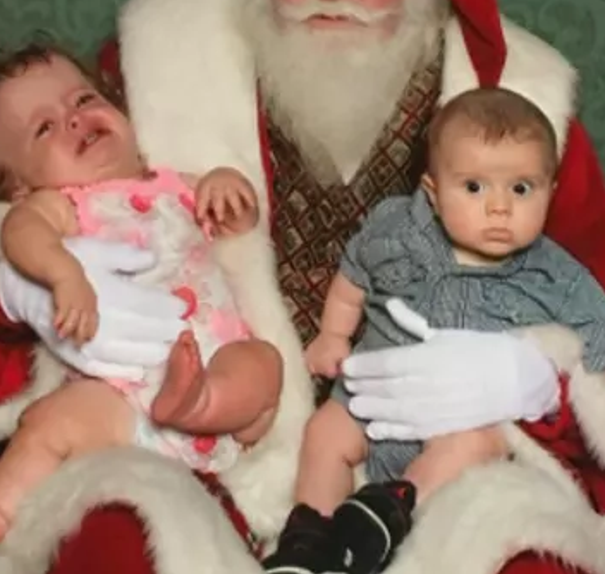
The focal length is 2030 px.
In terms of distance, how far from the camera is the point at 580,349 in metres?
2.25

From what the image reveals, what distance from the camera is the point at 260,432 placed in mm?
2317

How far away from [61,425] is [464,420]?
17.2 inches

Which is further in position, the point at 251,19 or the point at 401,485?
the point at 251,19

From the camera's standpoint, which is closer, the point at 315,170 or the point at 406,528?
the point at 406,528

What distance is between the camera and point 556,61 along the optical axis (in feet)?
8.32

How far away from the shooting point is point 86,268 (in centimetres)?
225

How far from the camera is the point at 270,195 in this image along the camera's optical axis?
250 centimetres

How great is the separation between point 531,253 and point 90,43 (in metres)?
0.81

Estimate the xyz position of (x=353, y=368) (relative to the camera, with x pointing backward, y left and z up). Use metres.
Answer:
(-2.26, -0.06, -0.09)

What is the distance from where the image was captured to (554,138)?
2234 millimetres

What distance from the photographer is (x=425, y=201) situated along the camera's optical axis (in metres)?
2.29

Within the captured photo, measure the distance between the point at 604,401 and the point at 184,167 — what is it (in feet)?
1.90

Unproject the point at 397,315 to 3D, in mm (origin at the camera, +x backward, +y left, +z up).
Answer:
(-2257, -106, -32)

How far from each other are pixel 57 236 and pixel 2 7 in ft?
2.06

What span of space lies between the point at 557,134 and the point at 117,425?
0.66 metres

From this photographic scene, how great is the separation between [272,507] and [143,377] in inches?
8.8

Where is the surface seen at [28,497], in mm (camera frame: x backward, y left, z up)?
(-2090, 282, -217)

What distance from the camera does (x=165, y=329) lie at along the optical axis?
2.26m

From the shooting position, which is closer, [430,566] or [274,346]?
[430,566]

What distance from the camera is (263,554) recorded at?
2.32 metres
